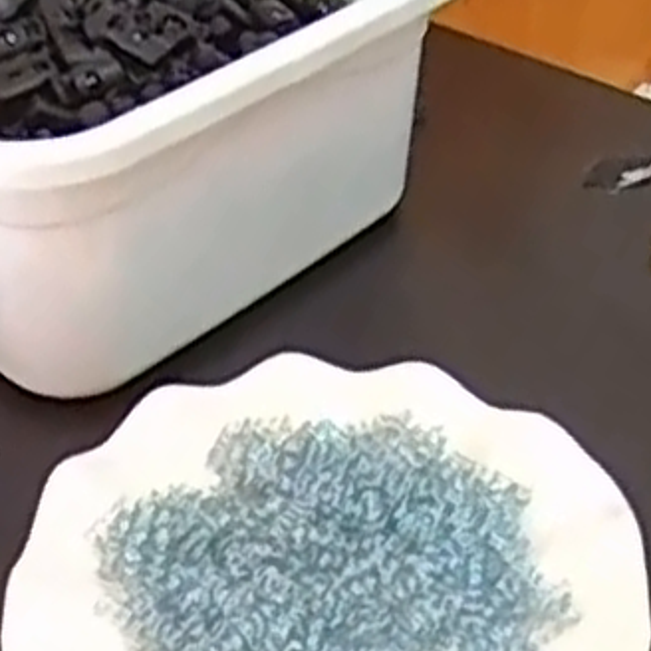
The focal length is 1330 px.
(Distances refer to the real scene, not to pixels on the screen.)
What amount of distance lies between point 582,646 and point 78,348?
0.211 metres

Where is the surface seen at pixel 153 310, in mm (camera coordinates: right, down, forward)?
(-66, -6, 506)

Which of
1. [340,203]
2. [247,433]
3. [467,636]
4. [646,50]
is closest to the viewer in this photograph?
[467,636]

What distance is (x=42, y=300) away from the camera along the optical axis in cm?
46.8

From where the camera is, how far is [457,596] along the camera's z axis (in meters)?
0.404

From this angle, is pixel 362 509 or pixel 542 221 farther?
pixel 542 221

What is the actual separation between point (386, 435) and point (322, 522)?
4.4 centimetres

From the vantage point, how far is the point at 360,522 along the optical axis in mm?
422

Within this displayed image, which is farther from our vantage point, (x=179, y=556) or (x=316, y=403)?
(x=316, y=403)

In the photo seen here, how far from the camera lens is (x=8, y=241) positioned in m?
0.443

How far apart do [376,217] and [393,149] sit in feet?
0.104

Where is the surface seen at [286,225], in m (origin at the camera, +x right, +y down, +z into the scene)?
(-0.015, -0.040, 0.524)

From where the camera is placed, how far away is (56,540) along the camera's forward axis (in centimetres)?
41.5

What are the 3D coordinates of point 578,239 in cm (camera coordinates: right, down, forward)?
(10.9, -3.7, 57.4)

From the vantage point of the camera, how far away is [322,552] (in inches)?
16.30

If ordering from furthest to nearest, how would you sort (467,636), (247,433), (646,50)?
(646,50), (247,433), (467,636)

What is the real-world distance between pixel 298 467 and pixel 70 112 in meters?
0.157

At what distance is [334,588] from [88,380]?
144 millimetres

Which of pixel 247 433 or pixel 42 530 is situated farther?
pixel 247 433

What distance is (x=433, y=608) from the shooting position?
401 millimetres

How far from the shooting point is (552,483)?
43.4 cm

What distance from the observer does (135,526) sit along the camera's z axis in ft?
1.375
